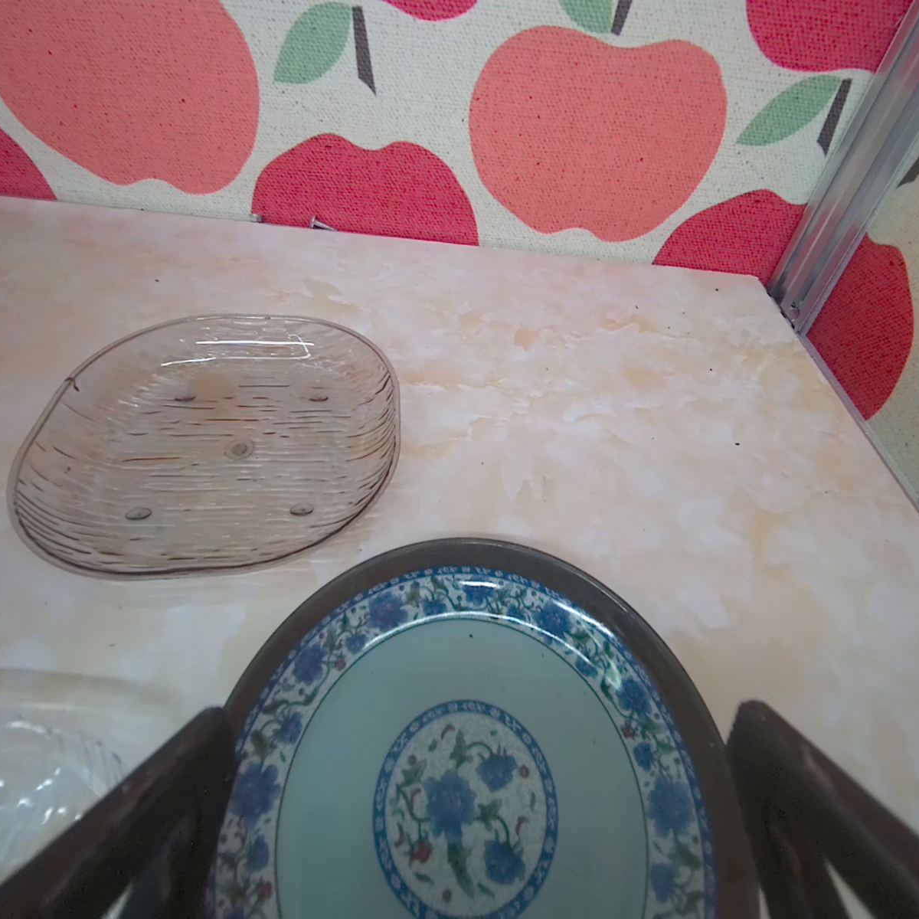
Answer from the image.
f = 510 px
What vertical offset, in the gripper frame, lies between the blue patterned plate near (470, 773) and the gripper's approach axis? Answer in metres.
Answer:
The blue patterned plate near (470, 773) is 0.065 meters down.
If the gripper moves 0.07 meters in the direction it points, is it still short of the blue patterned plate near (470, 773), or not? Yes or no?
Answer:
no
